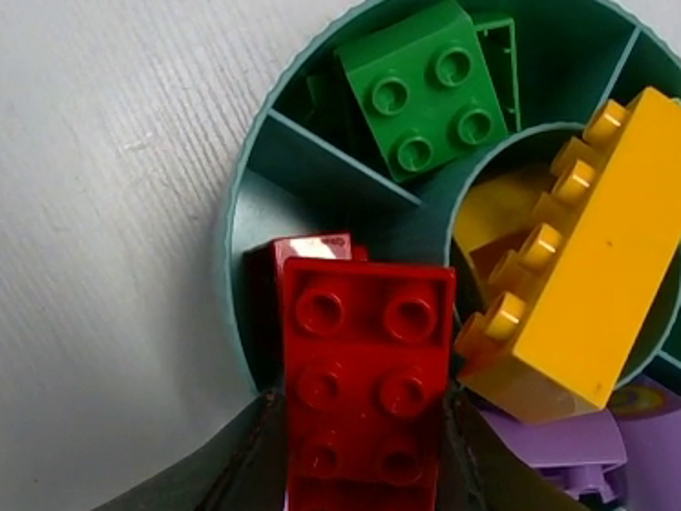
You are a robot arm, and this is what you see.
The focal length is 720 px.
- For someone standing opposite the camera and facing it, is the small green brick at column 420, row 81 to their left or right of the orange-yellow brick at column 546, row 353?
- right
- After rotating the image a quarter turn to the right, would the orange-yellow brick at column 546, row 353 sit above or below the small green brick at column 420, row 81?
- below
- Tearing strips off a print of this image starting at its bottom, which of the orange-yellow brick at column 546, row 353 or the small green brick at column 420, row 81 is torn away first?
- the orange-yellow brick
